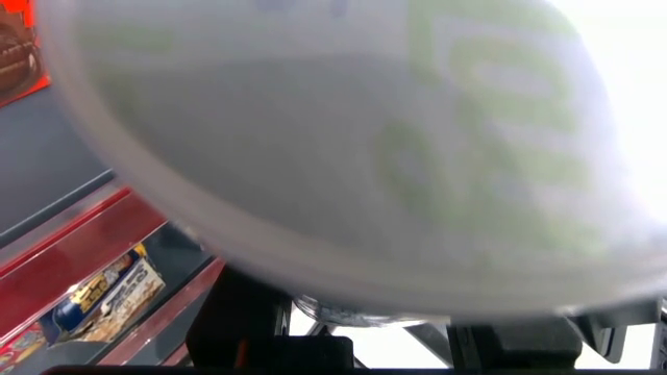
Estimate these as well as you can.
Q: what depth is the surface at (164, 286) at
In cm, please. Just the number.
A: 51.5
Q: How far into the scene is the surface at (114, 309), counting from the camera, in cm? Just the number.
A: 40.0
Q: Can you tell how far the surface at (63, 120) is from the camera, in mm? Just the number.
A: 195
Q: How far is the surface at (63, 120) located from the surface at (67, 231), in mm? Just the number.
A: 66
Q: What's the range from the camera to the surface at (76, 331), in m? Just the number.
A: 0.349
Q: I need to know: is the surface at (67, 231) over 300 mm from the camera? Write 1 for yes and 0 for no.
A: 0
